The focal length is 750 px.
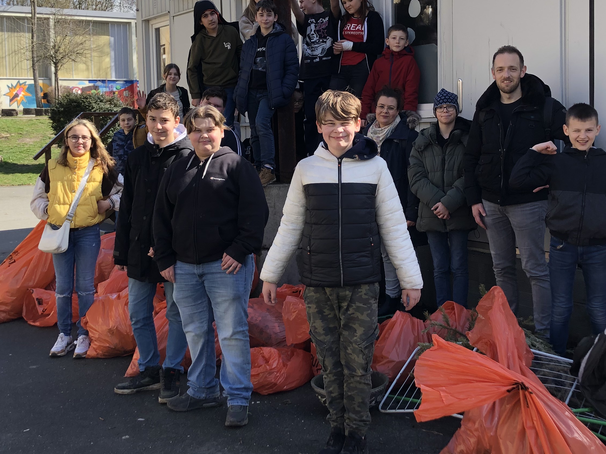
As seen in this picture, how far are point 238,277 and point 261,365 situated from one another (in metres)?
0.75

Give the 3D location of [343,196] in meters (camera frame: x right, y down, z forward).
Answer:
(0.19, -0.15, 3.54)

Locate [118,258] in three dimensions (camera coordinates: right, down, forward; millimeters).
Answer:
(-1177, 196, 4848)

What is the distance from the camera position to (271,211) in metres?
6.92

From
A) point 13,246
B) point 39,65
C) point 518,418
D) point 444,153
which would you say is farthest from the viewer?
point 39,65

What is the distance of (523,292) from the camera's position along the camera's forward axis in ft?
18.4

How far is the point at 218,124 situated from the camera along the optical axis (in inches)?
165

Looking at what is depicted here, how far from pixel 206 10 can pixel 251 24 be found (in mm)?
588

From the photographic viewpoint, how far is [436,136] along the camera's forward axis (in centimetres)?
543

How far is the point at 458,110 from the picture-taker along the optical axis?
19.3 feet

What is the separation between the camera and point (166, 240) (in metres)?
4.30

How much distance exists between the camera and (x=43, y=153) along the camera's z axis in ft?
21.8

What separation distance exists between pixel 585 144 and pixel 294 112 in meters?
2.92

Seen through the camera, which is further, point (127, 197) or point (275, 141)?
point (275, 141)

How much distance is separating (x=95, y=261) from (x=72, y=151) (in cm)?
83

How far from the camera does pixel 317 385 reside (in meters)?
4.58

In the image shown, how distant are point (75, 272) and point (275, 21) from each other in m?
2.69

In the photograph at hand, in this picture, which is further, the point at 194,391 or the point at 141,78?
the point at 141,78

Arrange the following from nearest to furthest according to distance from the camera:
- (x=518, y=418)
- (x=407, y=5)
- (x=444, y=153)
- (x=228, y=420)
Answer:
(x=518, y=418)
(x=228, y=420)
(x=444, y=153)
(x=407, y=5)

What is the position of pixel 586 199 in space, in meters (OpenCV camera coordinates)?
(1.64, -0.16, 4.30)

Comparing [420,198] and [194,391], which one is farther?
[420,198]

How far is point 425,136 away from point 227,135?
145cm

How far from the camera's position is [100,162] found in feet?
18.3
